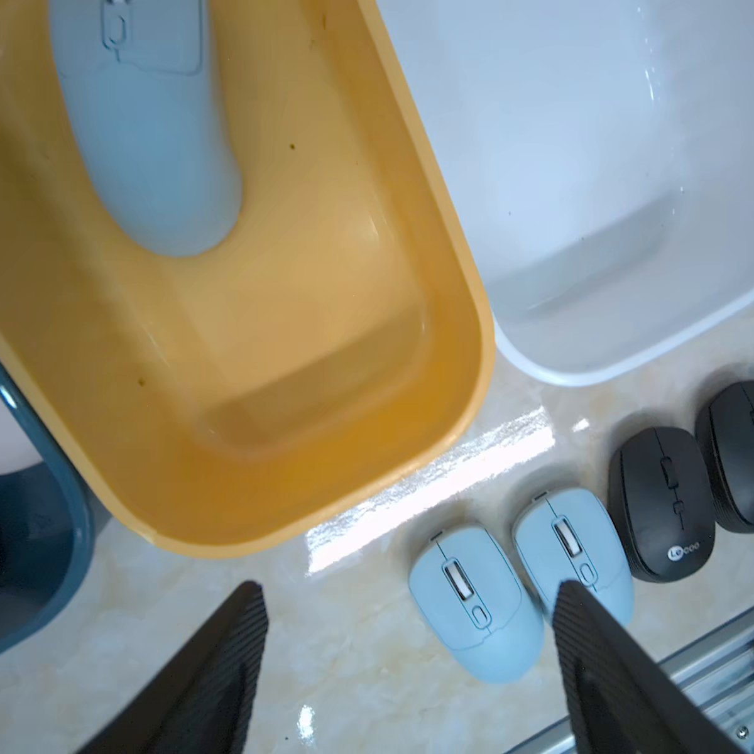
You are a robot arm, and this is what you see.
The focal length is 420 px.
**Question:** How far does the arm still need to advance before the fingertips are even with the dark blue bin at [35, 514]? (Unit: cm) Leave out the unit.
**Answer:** 9.7

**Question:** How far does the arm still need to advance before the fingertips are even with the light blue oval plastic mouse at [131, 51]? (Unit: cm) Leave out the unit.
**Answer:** 12.5

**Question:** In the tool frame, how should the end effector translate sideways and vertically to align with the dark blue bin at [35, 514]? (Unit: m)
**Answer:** left: 0.191, down: 0.070

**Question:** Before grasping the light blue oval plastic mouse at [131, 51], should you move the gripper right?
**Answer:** no

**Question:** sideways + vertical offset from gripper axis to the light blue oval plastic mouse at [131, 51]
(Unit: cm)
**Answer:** left: 10.3, up: 11.5

